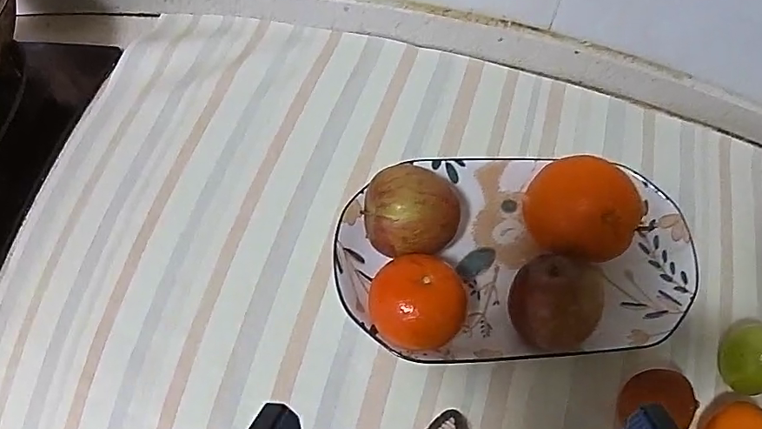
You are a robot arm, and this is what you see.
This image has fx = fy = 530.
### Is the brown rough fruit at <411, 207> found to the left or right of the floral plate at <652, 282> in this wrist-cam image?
left

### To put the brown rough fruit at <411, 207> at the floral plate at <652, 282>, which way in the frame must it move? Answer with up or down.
down

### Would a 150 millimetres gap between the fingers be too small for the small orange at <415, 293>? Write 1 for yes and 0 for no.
0

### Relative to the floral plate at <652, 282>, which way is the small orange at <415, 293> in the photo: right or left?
left

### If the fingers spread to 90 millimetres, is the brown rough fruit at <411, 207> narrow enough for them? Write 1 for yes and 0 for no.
1

